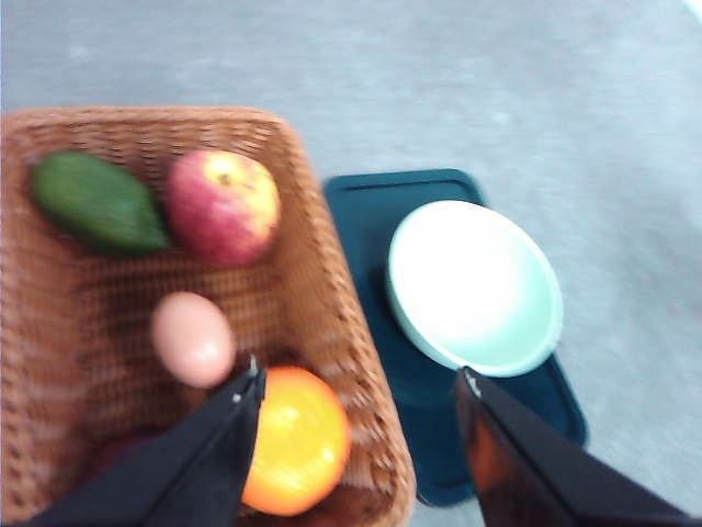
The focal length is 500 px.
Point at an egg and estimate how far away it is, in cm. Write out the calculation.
Pixel: (191, 334)
Opposite edges: (171, 294), (215, 383)
Size in pixels = sqrt((215 - 171)^2 + (383 - 294)^2) = 99 px
Actual size ≈ 6.1 cm
Depth = focal length * actual size / size in pixels = 500 * 6.1 / 99 = 30.8 cm
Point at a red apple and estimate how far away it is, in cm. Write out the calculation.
Pixel: (223, 202)
Opposite edges: (223, 150), (223, 265)
Size in pixels = 265 - 150 = 115 px
Actual size ≈ 7.6 cm
Depth = focal length * actual size / size in pixels = 500 * 7.6 / 115 = 33.0 cm
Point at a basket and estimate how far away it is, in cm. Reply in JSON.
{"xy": [83, 379], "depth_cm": 30.0}
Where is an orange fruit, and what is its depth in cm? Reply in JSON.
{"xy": [303, 436], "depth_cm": 27.3}
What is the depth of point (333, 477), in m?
0.28
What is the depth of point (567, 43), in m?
0.69
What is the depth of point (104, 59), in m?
0.42
